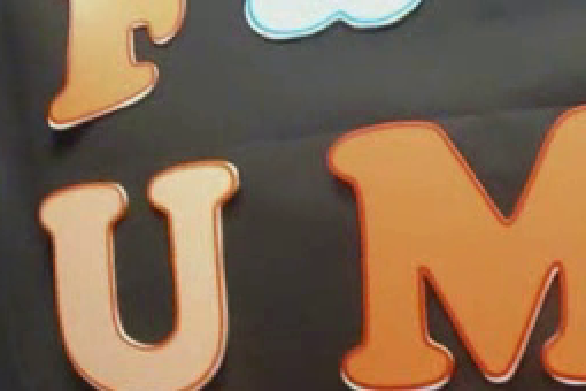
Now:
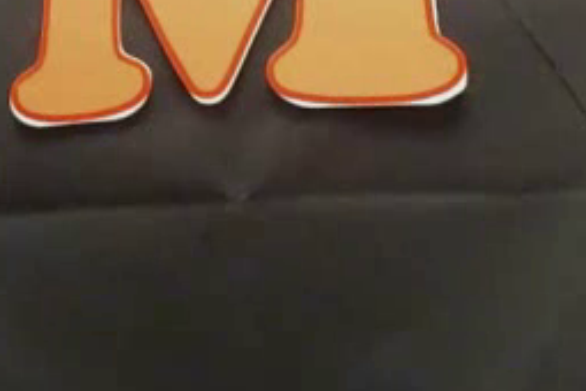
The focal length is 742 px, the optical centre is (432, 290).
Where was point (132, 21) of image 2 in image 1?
[434, 315]
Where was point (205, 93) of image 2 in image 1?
[495, 373]
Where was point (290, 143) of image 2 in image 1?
out of view
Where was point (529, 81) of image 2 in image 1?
out of view
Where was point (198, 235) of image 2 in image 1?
out of view
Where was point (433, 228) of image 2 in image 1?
out of view
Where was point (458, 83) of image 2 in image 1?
out of view
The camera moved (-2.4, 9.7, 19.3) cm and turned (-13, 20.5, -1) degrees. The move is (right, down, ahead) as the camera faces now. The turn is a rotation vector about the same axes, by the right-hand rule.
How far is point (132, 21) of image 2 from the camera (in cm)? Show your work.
Match in image 1: (434, 315)
Lens distortion: too large to triangulate
Depth by eye ≈ 52.0 cm
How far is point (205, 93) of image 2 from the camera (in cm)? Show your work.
Match in image 1: (495, 373)
Lens distortion: too large to triangulate
Depth by eye ≈ 53.9 cm
